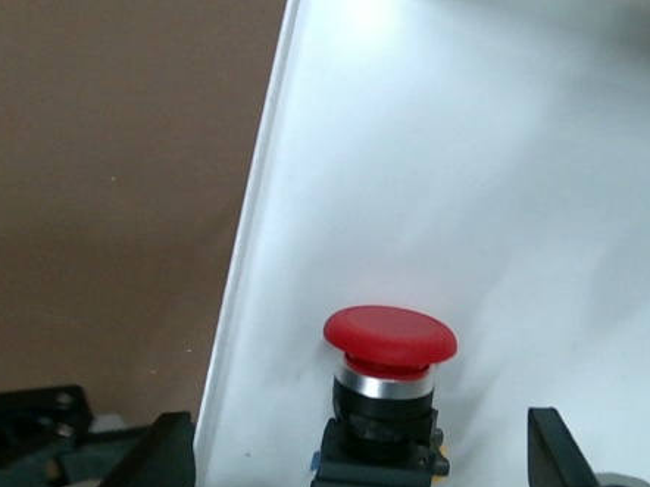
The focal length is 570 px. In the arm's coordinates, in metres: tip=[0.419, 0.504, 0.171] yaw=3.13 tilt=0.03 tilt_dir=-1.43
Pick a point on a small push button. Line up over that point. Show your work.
Small push button: pixel (375, 424)
Going straight down, the gripper lands at: (360, 419)
Gap right in the image ≈ 0.005 m
Gap up in the image ≈ 0.004 m
Image right, in the arm's axes = (cos(yaw), sin(yaw)) = (cos(3.13), sin(3.13)) = (-1.000, 0.012)
Image up, in the arm's axes = (-sin(yaw), cos(yaw)) = (-0.012, -1.000)
Move = gap right · image right + gap up · image up = 0.005 · (-1.000, 0.012) + 0.004 · (-0.012, -1.000) = (-0.005, -0.004) m
Goal = tip + move = (0.419, 0.504) + (-0.005, -0.004) = (0.414, 0.500) m
Distance to move = √((-0.005)² + (-0.004)²) = 0.006 m
Lined up to begin with (within 0.02 m)? 0.006 < 0.02, so yes
